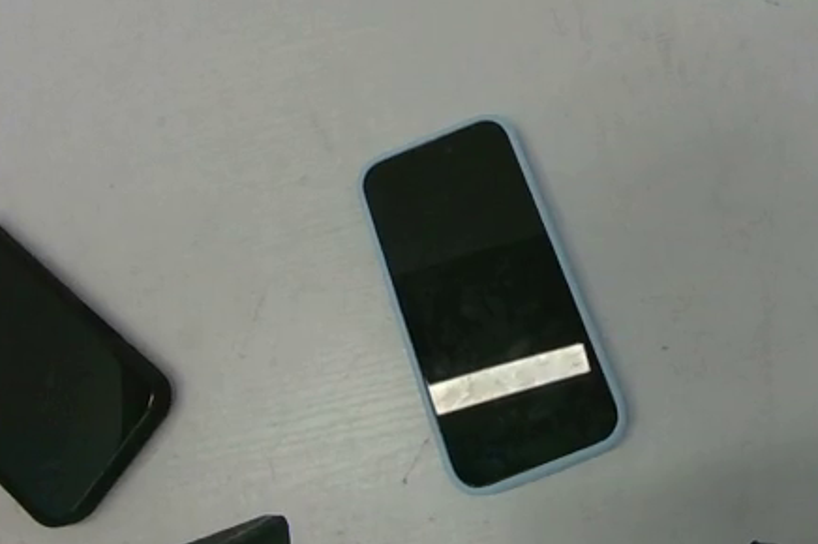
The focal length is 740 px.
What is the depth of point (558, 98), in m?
0.303
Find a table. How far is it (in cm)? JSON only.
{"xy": [813, 25], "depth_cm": 28.8}
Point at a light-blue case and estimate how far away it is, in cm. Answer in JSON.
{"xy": [462, 471], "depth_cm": 29.2}
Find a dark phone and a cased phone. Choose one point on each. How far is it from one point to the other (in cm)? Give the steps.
Dark phone: at (34, 362), depth ≈ 31.9 cm
Cased phone: at (494, 302), depth ≈ 29.4 cm
Offset in the image plane ≈ 20.3 cm
Depth offset = 31.9 - 29.4 = 2.5 cm
Distance = √(offset in the image plane² + depth offset²) = √(20.3² + 2.5²) = 20.5 cm
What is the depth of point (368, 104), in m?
0.314
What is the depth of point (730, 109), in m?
0.292
